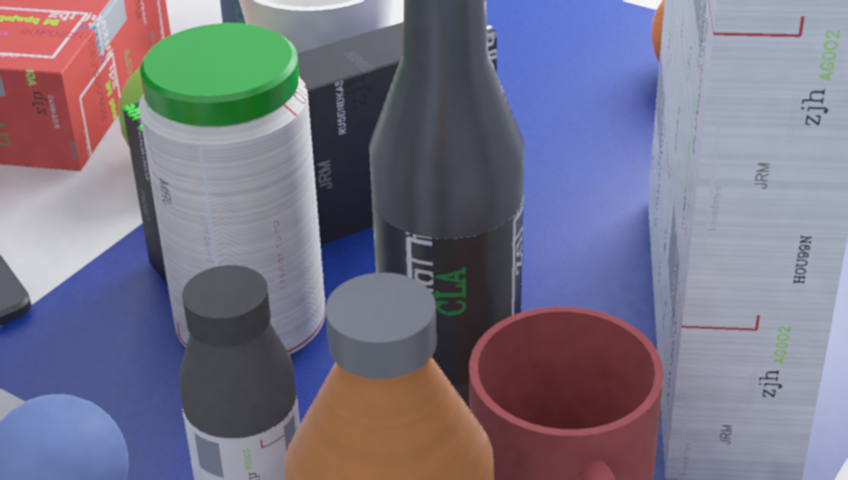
Q1. Camera distance of the bottle near (235, 378), in centimeters?
A1. The camera is 50.8 centimetres from the bottle near (235, 378).

Q2. I'm checking: the jar near (234, 167) further than 39 centimetres from the camera?
A2. Yes.

Q3. For this photo, is the point at (117, 303) or the point at (152, 107) closer to the camera?
A3. The closer one is the point at (152, 107).

Q4. Report the depth value at the point at (136, 94). Report lengths in centimeters.
A4. That's 75.8 centimetres.

Q5. the depth at the point at (510, 211), in centimeters?
A5. The camera is 55.4 centimetres from the point at (510, 211).

Q6. What is the direct line distance between the bottle near (235, 378) and the jar near (234, 167), in centimeters?
A6. Just about 11.6 centimetres.

